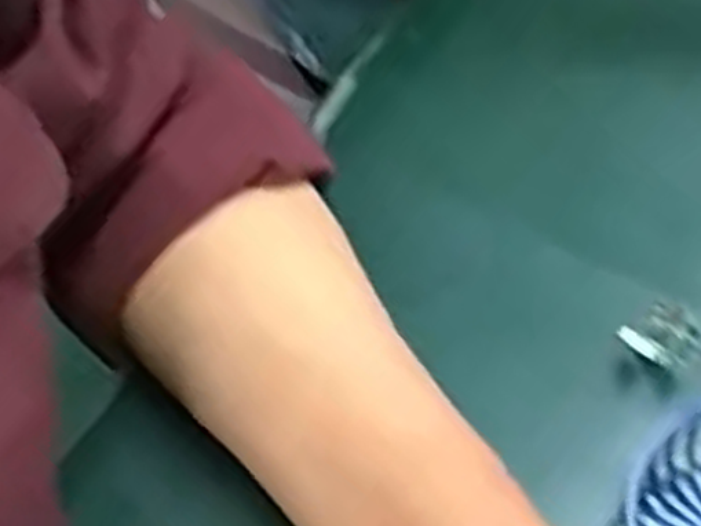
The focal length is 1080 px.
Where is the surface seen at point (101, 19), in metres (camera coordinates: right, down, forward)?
(-0.068, -0.067, 0.323)

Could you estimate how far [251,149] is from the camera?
0.38 m

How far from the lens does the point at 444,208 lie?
1.458 ft

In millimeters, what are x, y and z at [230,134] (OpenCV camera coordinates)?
(-39, -43, 382)

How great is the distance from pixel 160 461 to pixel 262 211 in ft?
0.32

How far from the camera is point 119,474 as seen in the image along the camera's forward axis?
0.39 m

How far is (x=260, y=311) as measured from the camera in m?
0.35

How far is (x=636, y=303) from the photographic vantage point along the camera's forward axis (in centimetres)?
40.4

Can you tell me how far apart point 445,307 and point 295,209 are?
86mm

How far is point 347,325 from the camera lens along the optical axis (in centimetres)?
34.4

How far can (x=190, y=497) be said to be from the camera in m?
0.39

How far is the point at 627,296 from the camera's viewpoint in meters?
0.41

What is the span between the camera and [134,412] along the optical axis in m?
0.40

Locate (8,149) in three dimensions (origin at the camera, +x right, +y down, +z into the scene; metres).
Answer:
(-0.078, -0.026, 0.270)

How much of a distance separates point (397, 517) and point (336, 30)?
45.6cm
